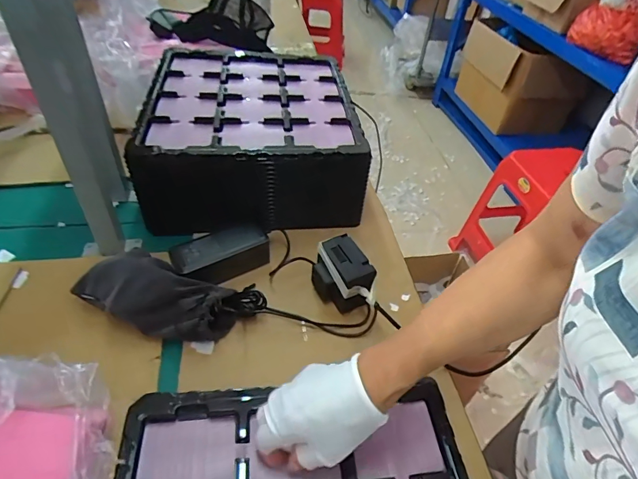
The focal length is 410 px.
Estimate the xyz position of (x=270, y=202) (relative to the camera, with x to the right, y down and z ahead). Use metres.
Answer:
(-0.070, -0.052, 0.583)

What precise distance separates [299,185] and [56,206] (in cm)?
39.7

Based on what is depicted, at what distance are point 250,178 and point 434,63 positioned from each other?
227.5 centimetres

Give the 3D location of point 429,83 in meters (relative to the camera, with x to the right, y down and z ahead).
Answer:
(0.682, -0.967, 2.517)

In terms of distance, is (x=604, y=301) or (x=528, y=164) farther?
(x=528, y=164)

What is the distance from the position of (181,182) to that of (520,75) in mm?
1693

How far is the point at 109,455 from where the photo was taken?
1.080 ft

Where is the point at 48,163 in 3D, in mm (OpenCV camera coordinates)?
(-471, -133, 707)

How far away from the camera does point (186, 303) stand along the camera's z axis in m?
0.491

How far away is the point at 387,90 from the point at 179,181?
2258 millimetres

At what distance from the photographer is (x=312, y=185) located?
583 mm

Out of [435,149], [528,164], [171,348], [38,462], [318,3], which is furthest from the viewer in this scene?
[318,3]

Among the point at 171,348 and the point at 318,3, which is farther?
the point at 318,3

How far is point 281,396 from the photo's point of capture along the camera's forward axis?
399 mm

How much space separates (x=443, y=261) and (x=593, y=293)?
0.798m

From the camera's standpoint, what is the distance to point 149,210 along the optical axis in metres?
0.581

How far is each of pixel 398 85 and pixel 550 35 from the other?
1.014 meters

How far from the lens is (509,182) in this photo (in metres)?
1.404

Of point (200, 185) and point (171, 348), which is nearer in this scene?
point (171, 348)

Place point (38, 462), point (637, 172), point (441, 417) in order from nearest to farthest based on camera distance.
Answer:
1. point (637, 172)
2. point (38, 462)
3. point (441, 417)

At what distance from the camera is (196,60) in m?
0.750

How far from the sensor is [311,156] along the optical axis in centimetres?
56.4

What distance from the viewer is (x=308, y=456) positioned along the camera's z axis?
0.372 m
